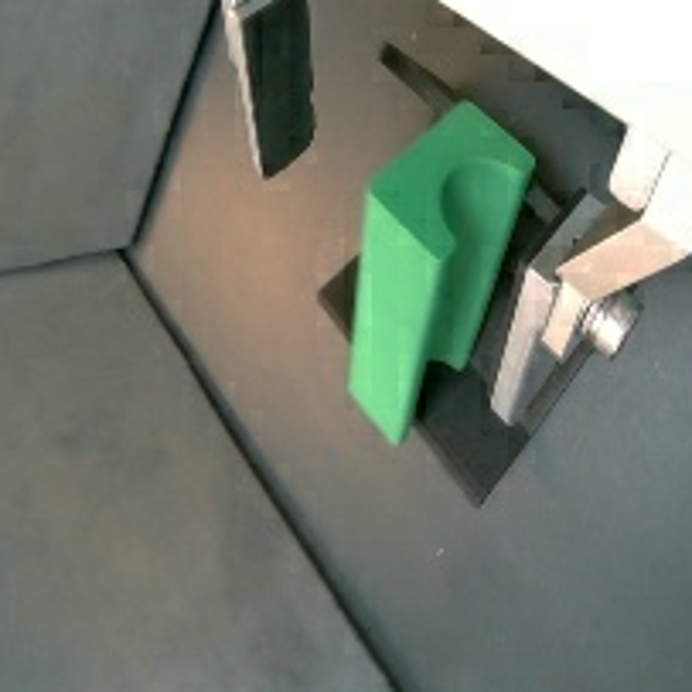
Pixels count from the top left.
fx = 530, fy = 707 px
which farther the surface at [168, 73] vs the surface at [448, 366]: the surface at [168, 73]
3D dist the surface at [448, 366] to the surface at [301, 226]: 12.1 centimetres
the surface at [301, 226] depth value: 33.9 centimetres
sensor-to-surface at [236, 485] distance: 36.5 centimetres
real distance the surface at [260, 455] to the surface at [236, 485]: 2.3 centimetres
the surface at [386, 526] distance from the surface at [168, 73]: 27.2 centimetres
